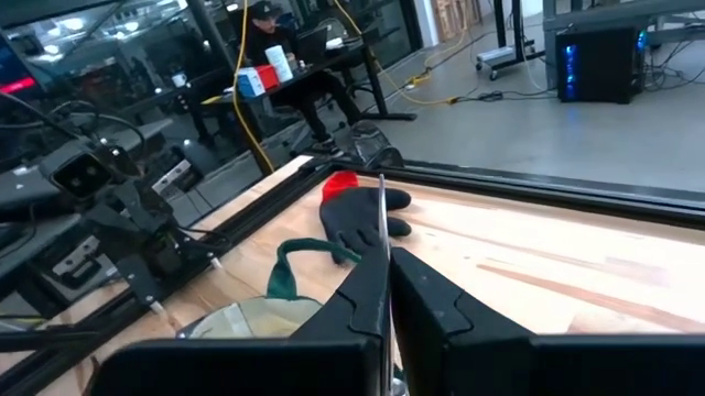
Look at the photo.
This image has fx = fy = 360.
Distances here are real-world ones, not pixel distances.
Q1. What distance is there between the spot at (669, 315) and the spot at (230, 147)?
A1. Roughly 12.3 ft

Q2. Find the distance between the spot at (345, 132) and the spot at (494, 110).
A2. Roughly 4.5 ft

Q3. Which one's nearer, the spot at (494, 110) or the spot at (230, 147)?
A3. The spot at (494, 110)

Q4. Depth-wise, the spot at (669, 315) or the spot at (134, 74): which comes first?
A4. The spot at (669, 315)

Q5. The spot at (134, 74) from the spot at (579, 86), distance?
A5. Roughly 12.9 ft

